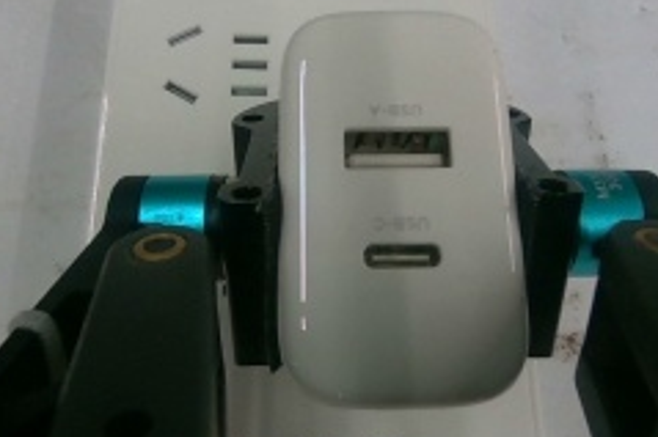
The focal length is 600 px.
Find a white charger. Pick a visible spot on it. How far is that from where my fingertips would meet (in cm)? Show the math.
Where the fingertips would meet: at (374, 221), depth ≈ 11.2 cm
White charger: at (403, 287), depth ≈ 8.2 cm
Ahead = object depth - fingertip depth = 8.2 - 11.2 = -3.0 cm
Right of the fingertips ≈ 0.2 cm
Down from the fingertips ≈ 0.7 cm
Total distance = √(ahead² + right² + down²) = √((-3.0)² + 0.2² + 0.7²) = 3.1 cm
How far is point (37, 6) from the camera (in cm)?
16.3
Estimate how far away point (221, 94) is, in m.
0.126
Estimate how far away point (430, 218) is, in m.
0.084
